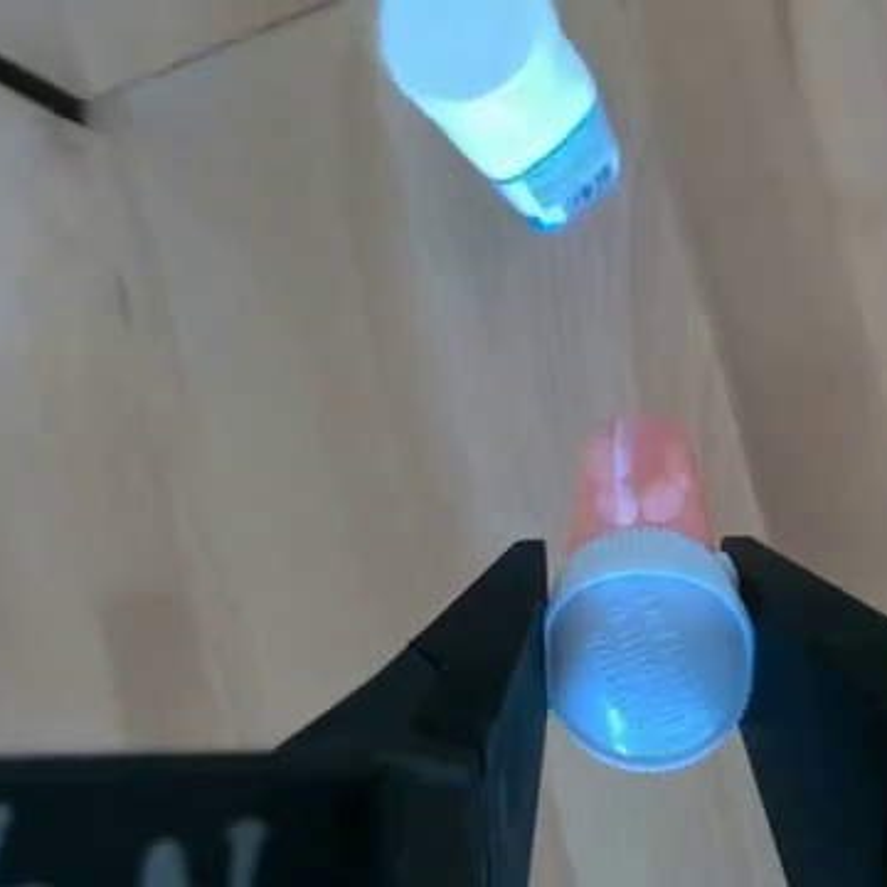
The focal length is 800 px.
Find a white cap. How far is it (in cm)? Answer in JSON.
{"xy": [646, 617], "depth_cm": 9.0}
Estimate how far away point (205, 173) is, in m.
0.289
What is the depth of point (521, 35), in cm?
17.7
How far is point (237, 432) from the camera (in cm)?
28.5
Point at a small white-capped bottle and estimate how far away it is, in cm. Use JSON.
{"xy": [481, 57], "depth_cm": 17.9}
